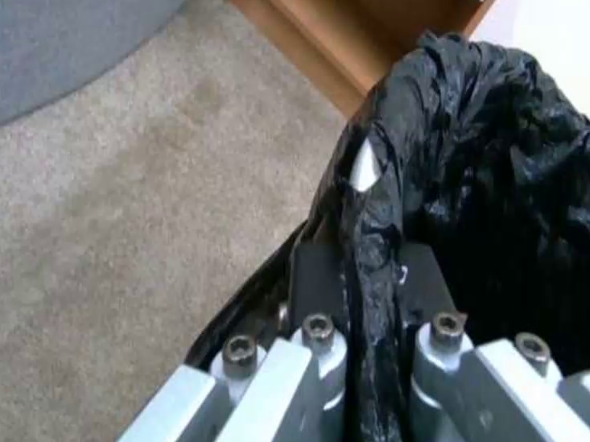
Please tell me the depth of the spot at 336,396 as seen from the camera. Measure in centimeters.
About 8.7 centimeters.
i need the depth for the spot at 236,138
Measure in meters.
The spot at 236,138 sits about 0.601 meters away.
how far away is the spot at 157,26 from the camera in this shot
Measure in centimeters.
Approximately 60.2 centimeters.
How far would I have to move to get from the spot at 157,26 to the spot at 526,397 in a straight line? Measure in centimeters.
It's about 63.6 centimeters.
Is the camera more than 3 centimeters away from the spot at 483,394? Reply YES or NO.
YES.
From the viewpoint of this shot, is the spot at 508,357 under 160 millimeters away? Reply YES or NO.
YES.
